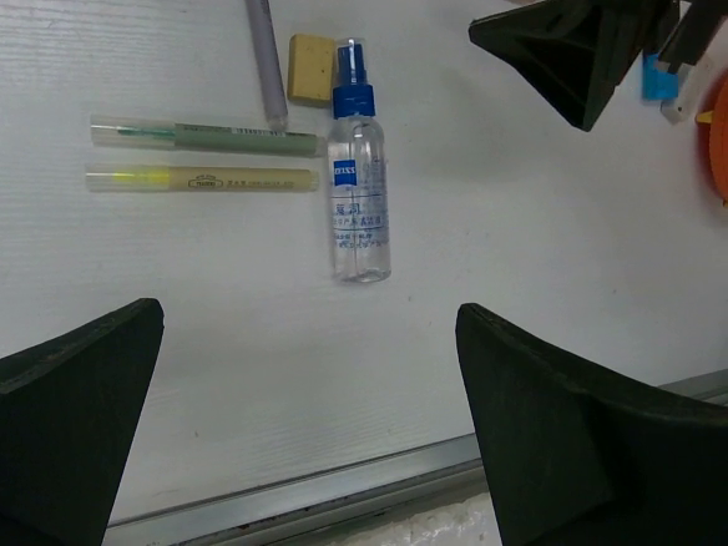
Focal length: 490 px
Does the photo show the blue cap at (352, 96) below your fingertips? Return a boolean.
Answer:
False
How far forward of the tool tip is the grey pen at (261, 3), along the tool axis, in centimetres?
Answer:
Around 17.3 cm
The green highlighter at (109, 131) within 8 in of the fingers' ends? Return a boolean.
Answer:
True
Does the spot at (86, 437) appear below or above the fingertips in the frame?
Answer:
Below
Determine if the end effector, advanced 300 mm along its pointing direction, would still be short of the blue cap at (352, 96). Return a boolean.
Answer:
False
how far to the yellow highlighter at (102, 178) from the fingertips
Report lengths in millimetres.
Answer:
Around 144 mm
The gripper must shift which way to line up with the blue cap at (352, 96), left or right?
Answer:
Right
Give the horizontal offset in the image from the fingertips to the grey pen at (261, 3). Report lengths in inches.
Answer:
Left 1.1 in
